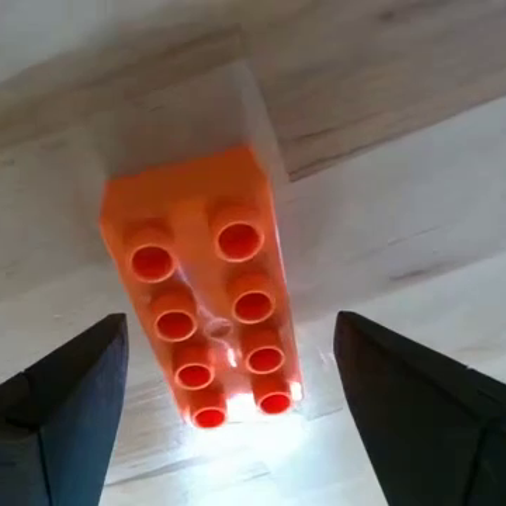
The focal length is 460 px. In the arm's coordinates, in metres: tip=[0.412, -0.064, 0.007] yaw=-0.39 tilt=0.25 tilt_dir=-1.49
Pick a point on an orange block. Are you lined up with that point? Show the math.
Orange block: at (187, 212)
Going straight down, the gripper lands at: (238, 333)
Gap right in the image ≈ -0.012 m
Gap up in the image ≈ 0.036 m
Image right, in the arm's axes = (cos(yaw), sin(yaw)) = (cos(-0.39), sin(-0.39)) = (0.925, -0.380)
Image up, in the arm's axes = (-sin(yaw), cos(yaw)) = (0.380, 0.925)
Move = gap right · image right + gap up · image up = -0.012 · (0.925, -0.380) + 0.036 · (0.380, 0.925) = (0.003, 0.038) m
Target = tip + move = (0.412, -0.064) + (0.003, 0.038) = (0.415, -0.026) m
Length of the move = √(0.003² + 0.038²) = 0.038 m
Lined up (within 0.02 m)? 0.038 ≥ 0.02, so no
